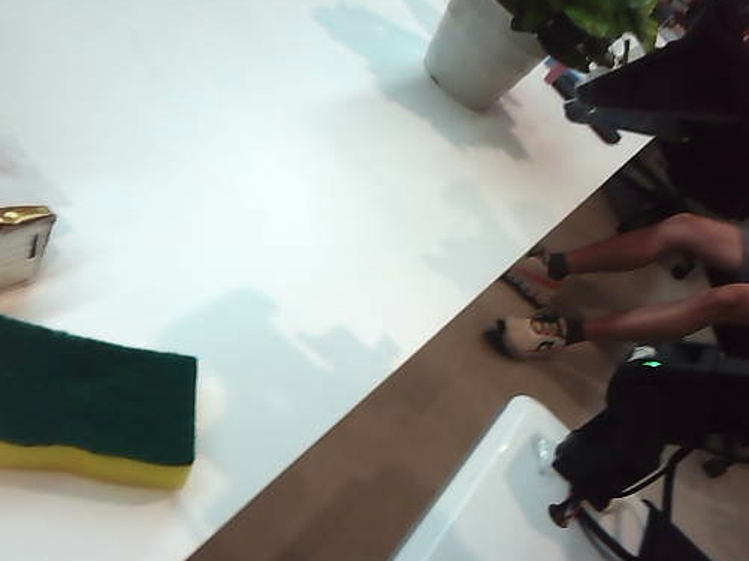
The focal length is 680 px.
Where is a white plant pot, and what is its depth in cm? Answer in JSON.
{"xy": [477, 59], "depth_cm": 88.0}
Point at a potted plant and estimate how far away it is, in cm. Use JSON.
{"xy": [507, 18], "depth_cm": 82.8}
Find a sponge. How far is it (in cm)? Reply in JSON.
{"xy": [65, 403], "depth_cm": 32.5}
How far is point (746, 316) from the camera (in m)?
1.977
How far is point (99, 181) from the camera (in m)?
0.464
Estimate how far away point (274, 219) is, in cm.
54.9
